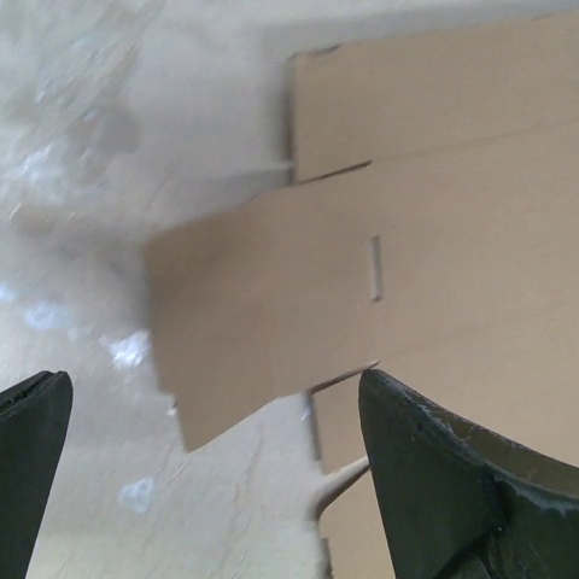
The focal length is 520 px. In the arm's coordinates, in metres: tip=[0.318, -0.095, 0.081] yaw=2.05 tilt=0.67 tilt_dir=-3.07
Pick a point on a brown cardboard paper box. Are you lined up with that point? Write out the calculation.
Brown cardboard paper box: at (514, 202)
Where the gripper would land if it went straight down: (169, 320)
Offset right in the image ≈ 0.167 m
Offset up in the image ≈ 0.046 m
Image right, in the arm's axes = (cos(yaw), sin(yaw)) = (cos(2.05), sin(2.05)) = (-0.461, 0.887)
Image up, in the arm's axes = (-sin(yaw), cos(yaw)) = (-0.887, -0.461)
Move = offset right × image right + offset up × image up = 0.167 × (-0.461, 0.887) + 0.046 × (-0.887, -0.461) = (-0.118, 0.127) m
Target = tip + move = (0.318, -0.095) + (-0.118, 0.127) = (0.200, 0.032) m
Distance to move = √((-0.118)² + 0.127²) = 0.173 m
Lined up (within 0.02 m)? 0.173 ≥ 0.02, so no
